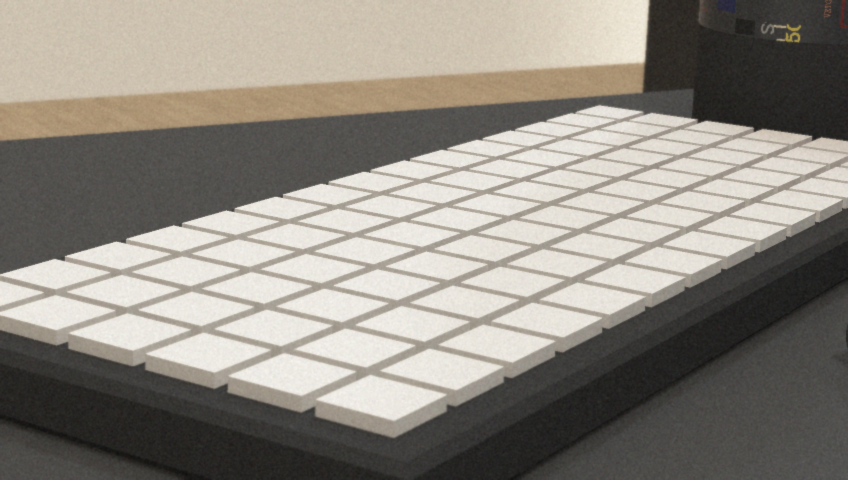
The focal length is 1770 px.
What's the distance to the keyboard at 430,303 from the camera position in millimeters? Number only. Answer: 354
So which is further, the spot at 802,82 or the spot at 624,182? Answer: spot at 802,82
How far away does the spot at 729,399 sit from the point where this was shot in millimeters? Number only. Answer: 355
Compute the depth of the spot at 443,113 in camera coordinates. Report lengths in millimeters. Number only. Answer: 645
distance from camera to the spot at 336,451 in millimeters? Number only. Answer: 286
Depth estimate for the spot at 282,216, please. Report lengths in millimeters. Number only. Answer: 418
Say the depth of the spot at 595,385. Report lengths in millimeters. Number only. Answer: 328
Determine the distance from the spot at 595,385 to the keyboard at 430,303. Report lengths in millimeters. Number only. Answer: 42
